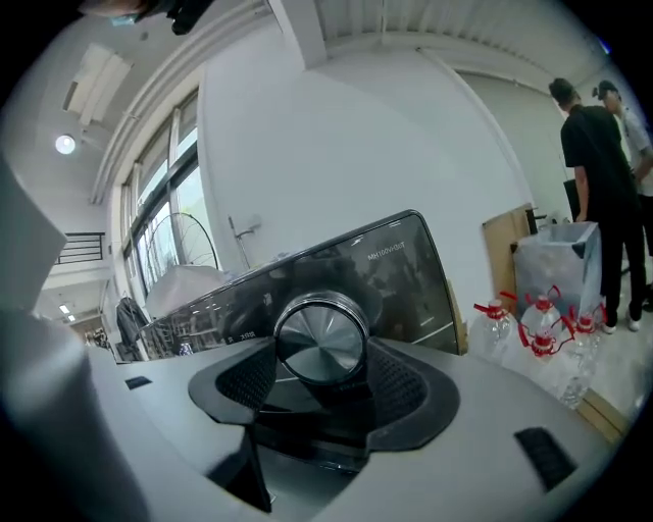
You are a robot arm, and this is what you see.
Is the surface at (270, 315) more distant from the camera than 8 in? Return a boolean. false
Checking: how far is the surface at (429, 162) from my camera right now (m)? about 0.746 m
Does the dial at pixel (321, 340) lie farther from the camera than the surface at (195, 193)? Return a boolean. false
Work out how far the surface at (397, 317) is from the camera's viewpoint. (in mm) about 105 mm
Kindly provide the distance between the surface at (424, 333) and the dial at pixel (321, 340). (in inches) about 3.4 in
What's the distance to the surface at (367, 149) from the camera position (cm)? about 78.6 cm
